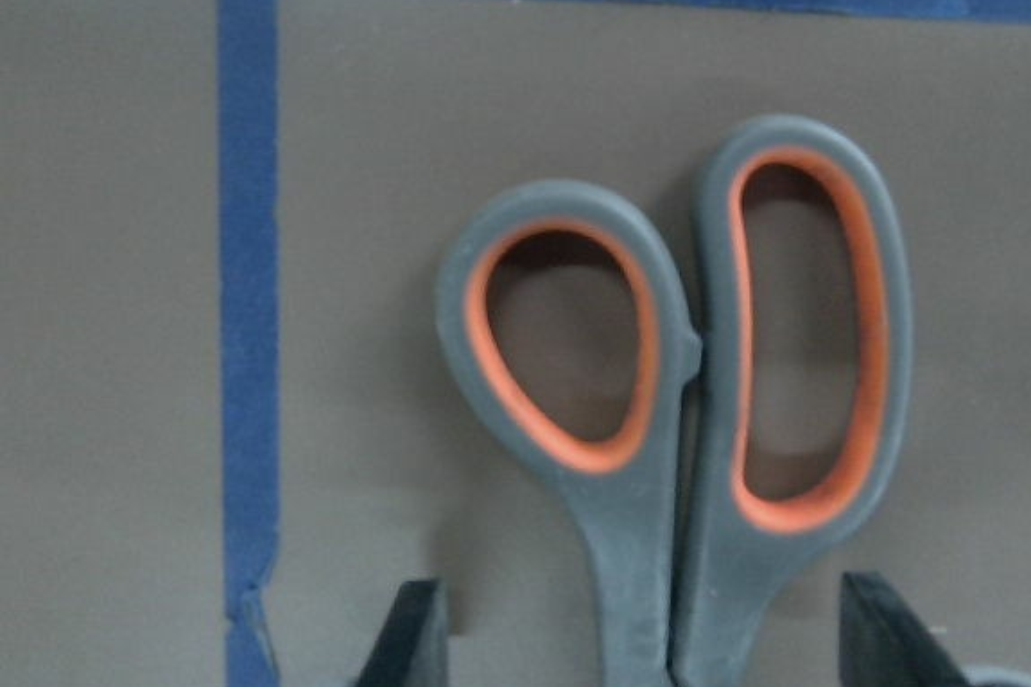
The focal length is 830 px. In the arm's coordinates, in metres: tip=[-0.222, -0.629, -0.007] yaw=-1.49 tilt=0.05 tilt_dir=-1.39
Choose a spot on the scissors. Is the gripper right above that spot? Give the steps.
Scissors: at (671, 488)
Where the gripper would land: (639, 613)
Error right in the picture ≈ 0.003 m
Error up in the picture ≈ 0.030 m
Picture right, in the arm's axes = (cos(yaw), sin(yaw)) = (cos(-1.49), sin(-1.49)) = (0.081, -0.997)
Picture up, in the arm's axes = (-sin(yaw), cos(yaw)) = (0.997, 0.081)
Move = error right · picture right + error up · picture up = 0.003 · (0.081, -0.997) + 0.030 · (0.997, 0.081) = (0.030, -0.001) m
Goal = tip + move = (-0.222, -0.629) + (0.030, -0.001) = (-0.192, -0.630) m
Distance to move = √(0.030² + (-0.001)²) = 0.030 m
Lined up (within 0.02 m)? 0.030 ≥ 0.02, so no
